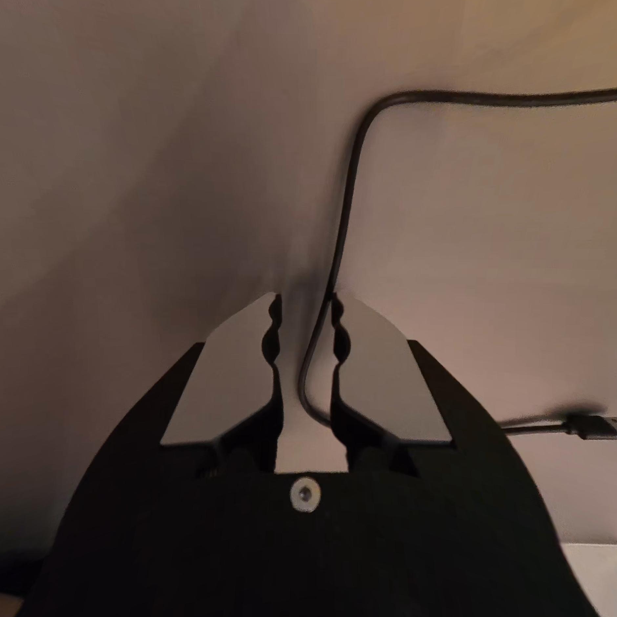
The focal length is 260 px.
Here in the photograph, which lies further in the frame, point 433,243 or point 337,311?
point 433,243

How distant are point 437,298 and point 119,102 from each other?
7.82 inches

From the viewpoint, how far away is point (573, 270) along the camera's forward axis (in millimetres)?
154

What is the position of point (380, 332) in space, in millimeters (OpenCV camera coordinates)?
(27, 9, 99)

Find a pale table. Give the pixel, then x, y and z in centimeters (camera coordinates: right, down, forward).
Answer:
(165, 166), at (-7.5, -7.5, 14.0)

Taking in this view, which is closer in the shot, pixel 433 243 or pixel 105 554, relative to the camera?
pixel 105 554

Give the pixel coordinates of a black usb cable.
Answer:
(345, 206)

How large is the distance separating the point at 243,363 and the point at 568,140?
0.200 meters

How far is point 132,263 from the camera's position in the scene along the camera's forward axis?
15.0 centimetres

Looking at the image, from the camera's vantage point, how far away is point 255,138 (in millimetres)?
138

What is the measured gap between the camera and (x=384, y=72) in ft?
0.437

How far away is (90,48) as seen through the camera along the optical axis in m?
0.129

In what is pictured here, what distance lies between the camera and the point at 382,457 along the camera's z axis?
0.059 m

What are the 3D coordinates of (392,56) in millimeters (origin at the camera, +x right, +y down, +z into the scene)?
(42, -125, 132)

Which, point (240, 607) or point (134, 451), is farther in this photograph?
point (134, 451)

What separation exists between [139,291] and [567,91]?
0.252 meters

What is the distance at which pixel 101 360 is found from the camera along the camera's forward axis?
0.528 ft

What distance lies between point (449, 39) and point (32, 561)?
41.7cm

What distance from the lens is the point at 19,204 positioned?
0.142 meters
